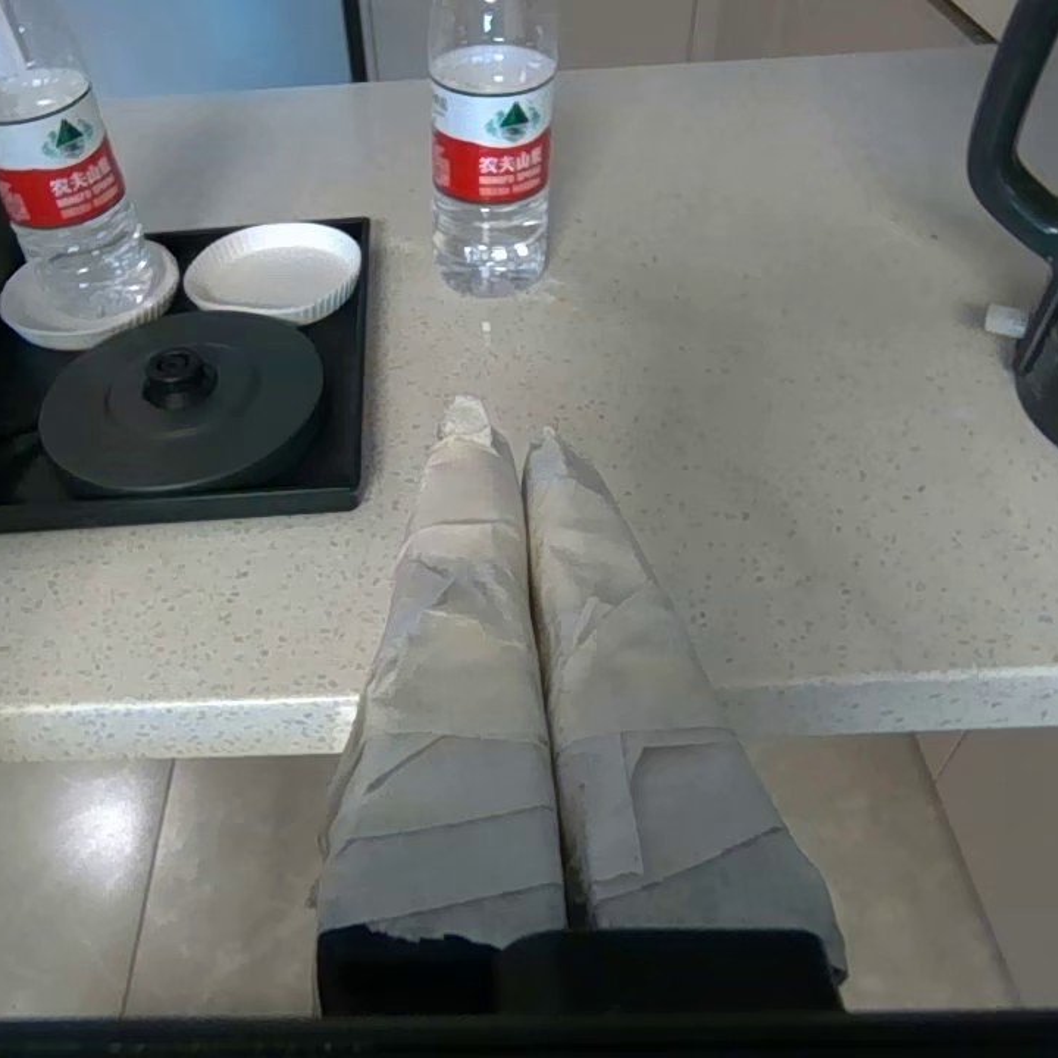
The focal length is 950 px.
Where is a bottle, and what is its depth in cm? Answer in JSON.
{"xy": [473, 141], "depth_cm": 46.6}
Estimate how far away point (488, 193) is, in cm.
48.4
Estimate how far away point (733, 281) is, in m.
0.522
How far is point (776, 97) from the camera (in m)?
0.682
